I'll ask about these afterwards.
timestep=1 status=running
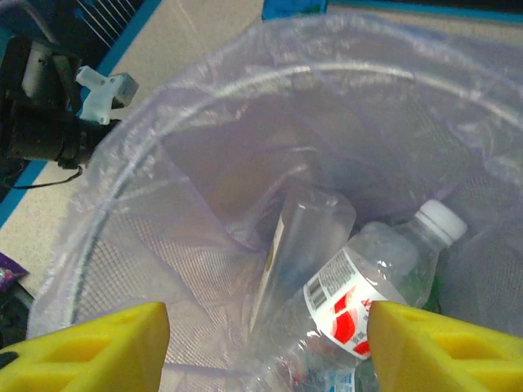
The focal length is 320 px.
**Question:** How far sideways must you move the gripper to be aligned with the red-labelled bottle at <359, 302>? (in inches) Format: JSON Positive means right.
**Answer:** {"right_in": 2.5}

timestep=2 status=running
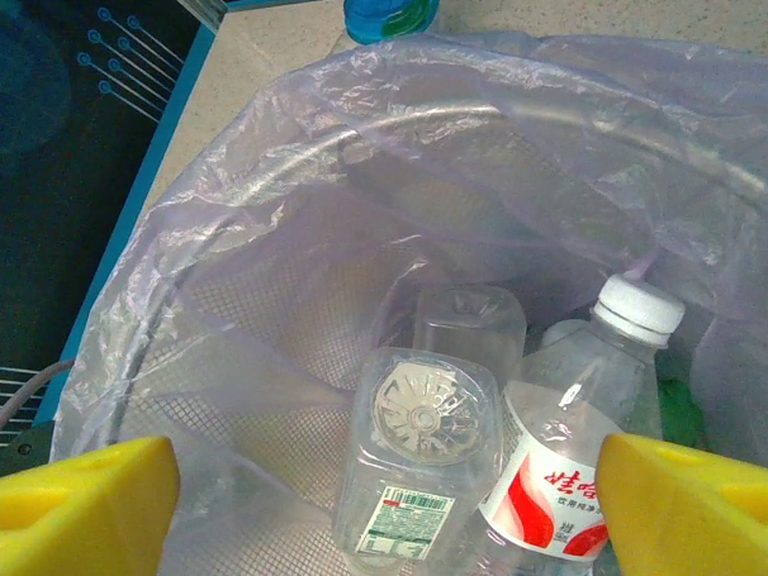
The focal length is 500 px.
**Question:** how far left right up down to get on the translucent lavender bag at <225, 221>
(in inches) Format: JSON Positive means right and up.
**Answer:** {"right_in": -2.5, "up_in": 0.2}

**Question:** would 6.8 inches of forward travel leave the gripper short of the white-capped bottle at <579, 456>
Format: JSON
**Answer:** {"estimate": false}

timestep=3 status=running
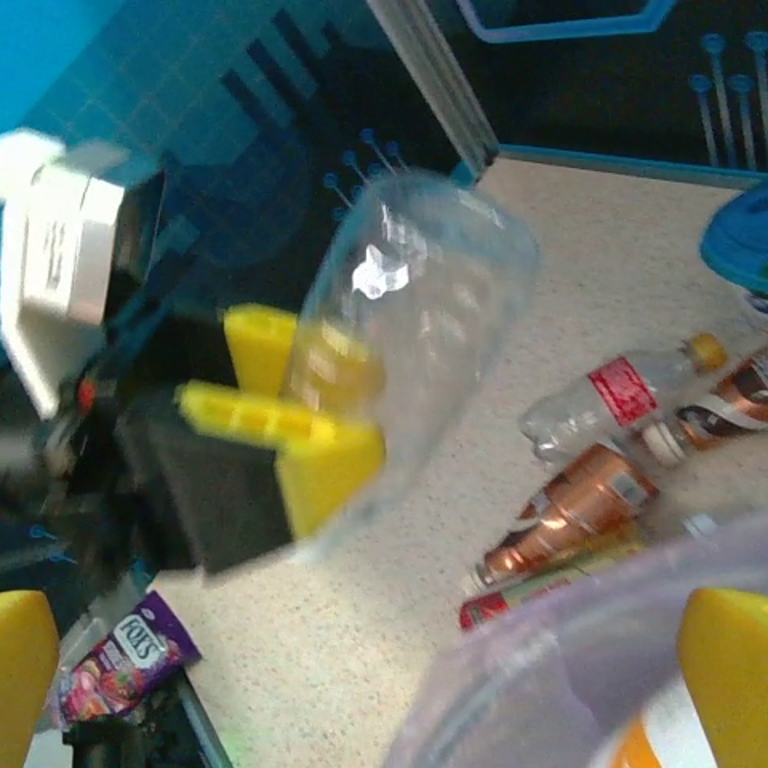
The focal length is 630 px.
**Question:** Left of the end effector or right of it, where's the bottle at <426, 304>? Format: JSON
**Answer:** {"estimate": "right"}

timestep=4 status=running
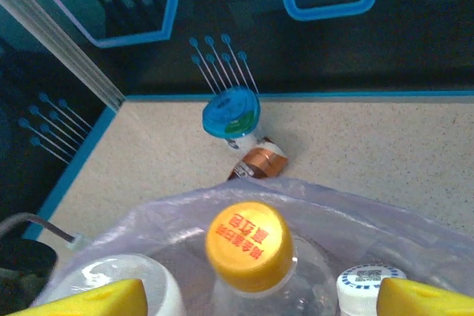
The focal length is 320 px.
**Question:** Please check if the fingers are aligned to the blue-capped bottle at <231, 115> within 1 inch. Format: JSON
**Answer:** {"estimate": false}

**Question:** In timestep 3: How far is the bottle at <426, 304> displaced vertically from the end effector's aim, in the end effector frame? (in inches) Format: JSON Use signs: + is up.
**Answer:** {"up_in": 0.8}

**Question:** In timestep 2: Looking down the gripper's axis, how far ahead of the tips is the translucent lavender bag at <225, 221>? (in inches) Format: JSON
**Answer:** {"estimate_in": 4.7}

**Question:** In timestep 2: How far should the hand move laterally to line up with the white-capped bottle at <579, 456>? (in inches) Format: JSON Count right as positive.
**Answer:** {"right_in": 3.2}

